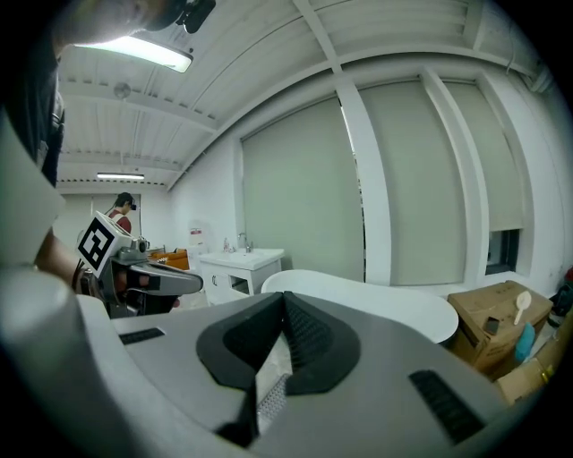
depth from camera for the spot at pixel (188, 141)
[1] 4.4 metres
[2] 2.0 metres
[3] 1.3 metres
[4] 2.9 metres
[2] 2.0 metres
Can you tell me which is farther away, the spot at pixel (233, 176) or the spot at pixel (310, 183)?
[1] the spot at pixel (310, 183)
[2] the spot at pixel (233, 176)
[2] the spot at pixel (233, 176)
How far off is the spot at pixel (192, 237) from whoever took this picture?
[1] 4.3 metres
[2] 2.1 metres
[2] 2.1 metres
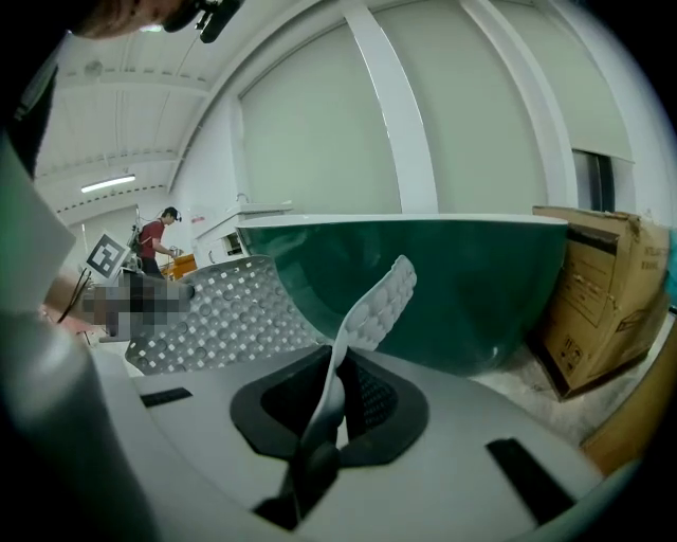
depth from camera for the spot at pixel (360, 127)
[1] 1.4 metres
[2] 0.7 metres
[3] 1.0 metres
[3] 1.0 metres
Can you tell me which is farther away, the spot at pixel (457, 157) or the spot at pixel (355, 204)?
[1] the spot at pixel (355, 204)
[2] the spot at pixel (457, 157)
[1] the spot at pixel (355, 204)
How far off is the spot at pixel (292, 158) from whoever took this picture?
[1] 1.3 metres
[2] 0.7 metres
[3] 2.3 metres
[1] 1.3 metres
